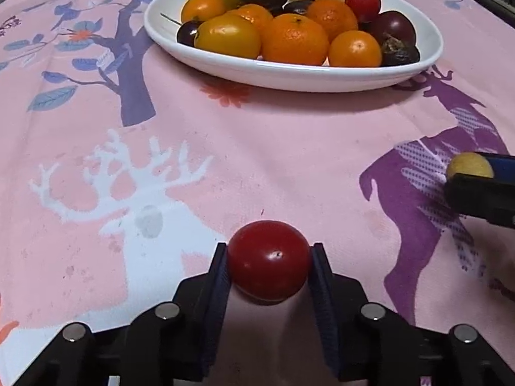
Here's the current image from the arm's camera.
(1) Suppose the small yellow fruit at [465, 162] gets nudged to the right in the picture; would it end up more centred?
Solution: no
(2) Suppose something hits the small yellow fruit at [465, 162] on the side next to the red tomato at [268, 253]. Does the small yellow fruit at [465, 162] move left or right in the image?
Solution: right
